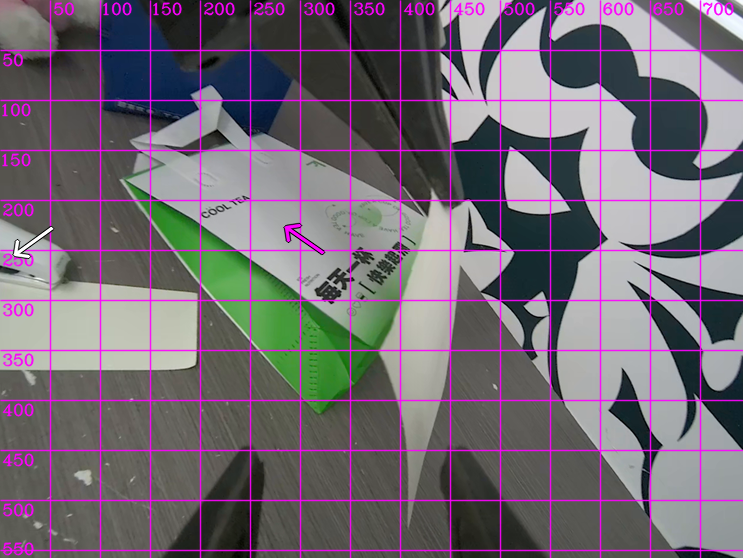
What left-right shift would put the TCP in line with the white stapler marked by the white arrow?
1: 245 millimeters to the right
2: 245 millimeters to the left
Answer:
2
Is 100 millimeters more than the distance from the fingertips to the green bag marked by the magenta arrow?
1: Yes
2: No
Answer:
2
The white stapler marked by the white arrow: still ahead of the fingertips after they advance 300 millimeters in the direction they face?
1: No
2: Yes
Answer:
1
